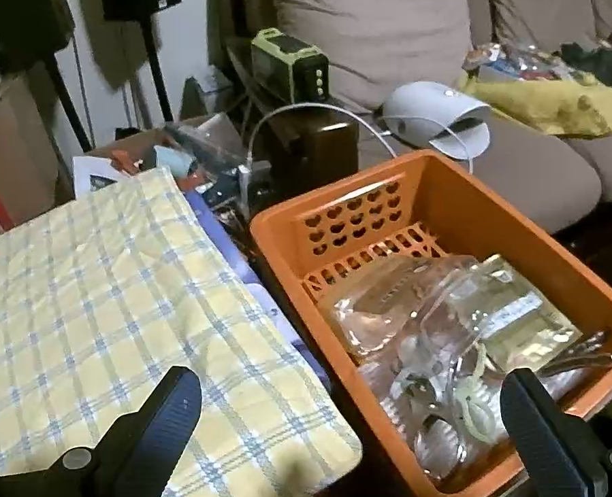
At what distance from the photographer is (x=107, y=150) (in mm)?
778

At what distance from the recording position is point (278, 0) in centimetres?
81.6

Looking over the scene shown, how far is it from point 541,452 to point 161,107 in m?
1.113

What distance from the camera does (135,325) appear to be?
0.300m

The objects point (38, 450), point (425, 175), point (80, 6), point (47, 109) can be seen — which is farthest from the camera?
point (47, 109)

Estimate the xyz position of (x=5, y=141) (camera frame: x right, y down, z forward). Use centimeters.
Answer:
(-57.0, -20.1, 61.9)

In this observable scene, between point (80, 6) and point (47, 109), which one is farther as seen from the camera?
point (47, 109)

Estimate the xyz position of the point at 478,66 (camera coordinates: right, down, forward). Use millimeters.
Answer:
(416, -454, 902)

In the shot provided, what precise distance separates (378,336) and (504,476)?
0.548ft

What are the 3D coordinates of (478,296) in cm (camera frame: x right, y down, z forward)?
(15.8, 4.4, 36.1)

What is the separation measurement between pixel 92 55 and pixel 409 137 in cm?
85.7

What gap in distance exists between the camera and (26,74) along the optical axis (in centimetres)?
74.1

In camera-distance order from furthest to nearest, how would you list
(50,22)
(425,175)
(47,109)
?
(47,109)
(50,22)
(425,175)

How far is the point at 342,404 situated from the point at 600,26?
5.354 ft

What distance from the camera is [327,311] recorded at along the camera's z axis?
36.5 cm

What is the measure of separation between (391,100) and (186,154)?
0.419 meters

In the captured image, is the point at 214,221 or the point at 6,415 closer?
the point at 6,415

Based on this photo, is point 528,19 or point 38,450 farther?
point 528,19

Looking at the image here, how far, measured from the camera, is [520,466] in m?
0.214

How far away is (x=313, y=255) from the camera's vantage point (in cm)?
47.7

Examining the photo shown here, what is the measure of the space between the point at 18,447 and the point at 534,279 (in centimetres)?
46.9

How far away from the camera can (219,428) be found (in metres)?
0.226

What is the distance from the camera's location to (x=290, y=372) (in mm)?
262
